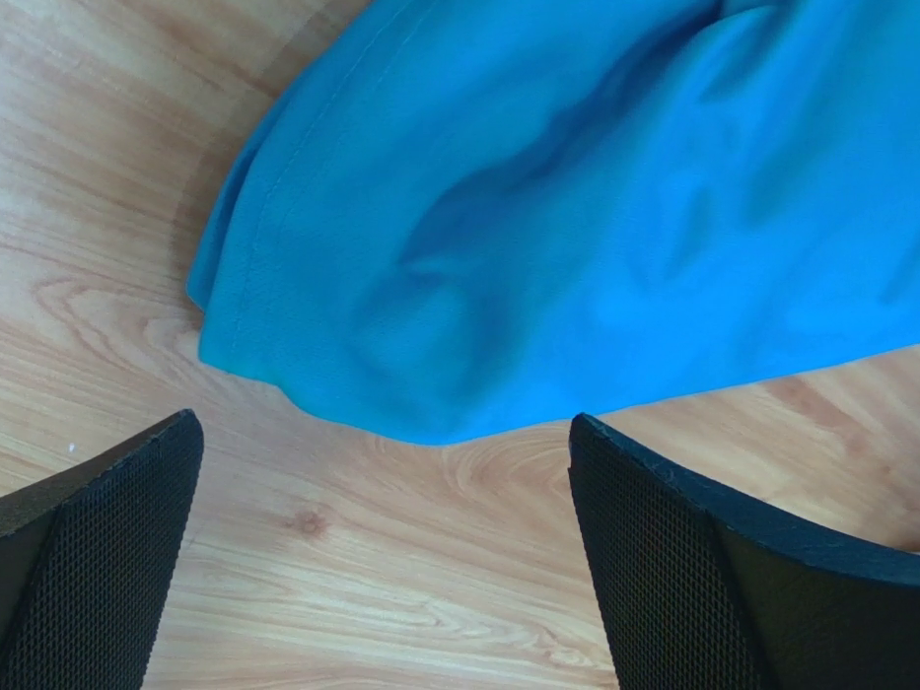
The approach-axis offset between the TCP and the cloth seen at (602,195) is 7.7 cm.
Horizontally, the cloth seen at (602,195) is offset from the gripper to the right.
